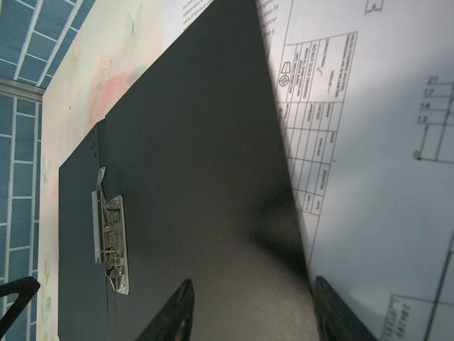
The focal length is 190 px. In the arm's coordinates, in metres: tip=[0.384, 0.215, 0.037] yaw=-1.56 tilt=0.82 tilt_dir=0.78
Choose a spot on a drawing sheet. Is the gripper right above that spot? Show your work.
Drawing sheet: at (396, 78)
Where the gripper would land: (267, 275)
Offset right in the picture ≈ 0.064 m
Offset up in the picture ≈ 0.088 m
Picture right, in the arm's axes = (cos(yaw), sin(yaw)) = (cos(-1.56), sin(-1.56)) = (0.011, -1.000)
Picture up, in the arm's axes = (-sin(yaw), cos(yaw)) = (1.000, 0.011)
Move = offset right × picture right + offset up × picture up = 0.064 × (0.011, -1.000) + 0.088 × (1.000, 0.011) = (0.089, -0.063) m
New position = tip + move = (0.384, 0.215) + (0.089, -0.063) = (0.473, 0.152) m
Distance to move = √(0.089² + (-0.063)²) = 0.109 m
Lined up (within 0.02 m)? 0.109 ≥ 0.02, so no
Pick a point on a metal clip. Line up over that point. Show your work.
Metal clip: at (108, 213)
Where the gripper would land: (267, 275)
Offset right in the picture ≈ -0.204 m
Offset up in the picture ≈ 0.023 m
Picture right, in the arm's axes = (cos(yaw), sin(yaw)) = (cos(-1.56), sin(-1.56)) = (0.011, -1.000)
Picture up, in the arm's axes = (-sin(yaw), cos(yaw)) = (1.000, 0.011)
Move = offset right × picture right + offset up × picture up = -0.204 × (0.011, -1.000) + 0.023 × (1.000, 0.011) = (0.021, 0.204) m
New position = tip + move = (0.384, 0.215) + (0.021, 0.204) = (0.405, 0.419) m
Distance to move = √(0.021² + 0.204²) = 0.205 m
Lined up already (within 0.02 m)? 0.205 ≥ 0.02, so no
